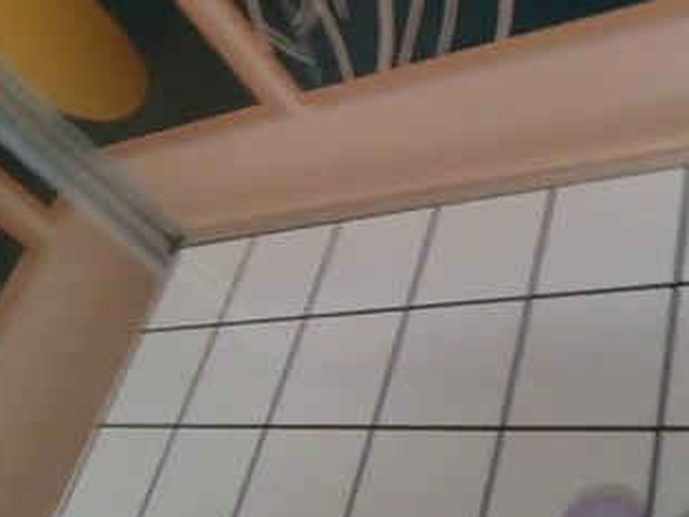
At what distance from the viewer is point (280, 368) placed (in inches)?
27.34

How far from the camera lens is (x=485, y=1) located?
577 mm

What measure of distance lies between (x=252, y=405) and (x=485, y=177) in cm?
26.1

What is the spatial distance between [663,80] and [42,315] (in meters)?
0.582

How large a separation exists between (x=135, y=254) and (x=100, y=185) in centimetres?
8.5

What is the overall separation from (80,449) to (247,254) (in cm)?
23.4

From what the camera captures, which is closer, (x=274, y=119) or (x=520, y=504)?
(x=520, y=504)

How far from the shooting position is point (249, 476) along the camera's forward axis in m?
0.639

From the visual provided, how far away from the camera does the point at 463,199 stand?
2.286 ft

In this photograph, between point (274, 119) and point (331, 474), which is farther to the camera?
point (274, 119)

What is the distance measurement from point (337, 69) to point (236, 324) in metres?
0.237

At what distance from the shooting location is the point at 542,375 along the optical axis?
0.551m

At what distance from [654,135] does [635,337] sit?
166 millimetres

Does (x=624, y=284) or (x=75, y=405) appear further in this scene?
(x=75, y=405)

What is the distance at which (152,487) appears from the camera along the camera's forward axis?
69.2 centimetres

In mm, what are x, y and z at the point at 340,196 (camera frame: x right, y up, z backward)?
(-4, 55, -798)

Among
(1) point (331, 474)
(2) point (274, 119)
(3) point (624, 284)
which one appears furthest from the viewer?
(2) point (274, 119)

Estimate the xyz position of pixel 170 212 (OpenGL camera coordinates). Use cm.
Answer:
(-18.0, 4.7, -91.5)

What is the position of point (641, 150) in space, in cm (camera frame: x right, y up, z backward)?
(21.3, 7.7, -62.3)

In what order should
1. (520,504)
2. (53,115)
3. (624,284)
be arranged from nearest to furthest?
(520,504) < (624,284) < (53,115)

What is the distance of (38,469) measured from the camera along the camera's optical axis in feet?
2.606

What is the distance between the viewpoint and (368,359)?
64.5 cm

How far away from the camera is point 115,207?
0.892 meters
